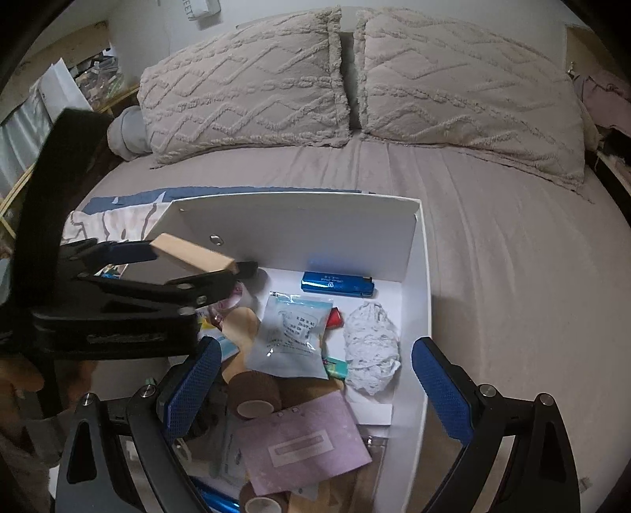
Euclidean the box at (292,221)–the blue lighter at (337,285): 8.5 cm
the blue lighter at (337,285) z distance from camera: 26.3 cm
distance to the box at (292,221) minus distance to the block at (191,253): 6.6 cm
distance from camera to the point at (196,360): 8.5 cm
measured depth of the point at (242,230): 25.5 cm
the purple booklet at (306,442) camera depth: 15.0 cm
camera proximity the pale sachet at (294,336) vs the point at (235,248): the pale sachet at (294,336)
